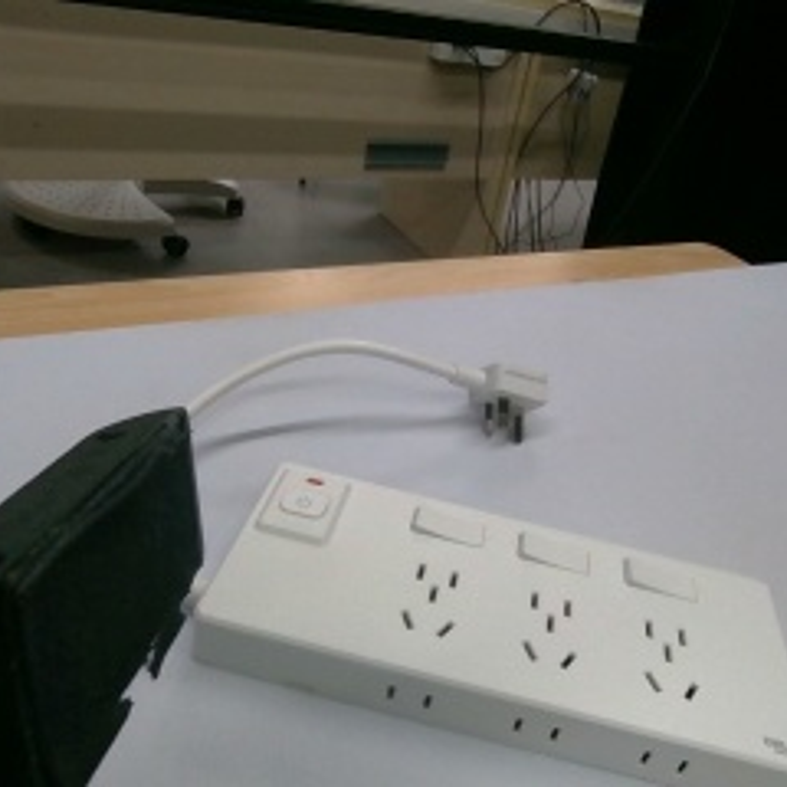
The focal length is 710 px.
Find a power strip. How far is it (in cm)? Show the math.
Position in the image: (559, 644)
Opposite edges: (489, 740), (542, 531)
Size in the image = √((542 - 489)² + (740 - 531)²) = 216 px
Real size ≈ 8.4 cm
Distance = focal length · real size / size in the image = 710 · 8.4 / 216 = 27.6 cm
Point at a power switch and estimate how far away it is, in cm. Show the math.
Position in the image: (306, 500)
Opposite edges: (273, 497), (336, 515)
Size in the image = √((336 - 273)² + (515 - 497)²) = 66 px
Real size ≈ 2.6 cm
Distance = focal length · real size / size in the image = 710 · 2.6 / 66 = 28.0 cm
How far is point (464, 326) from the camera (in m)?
0.491
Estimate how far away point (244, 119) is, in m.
1.417
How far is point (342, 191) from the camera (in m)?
2.449
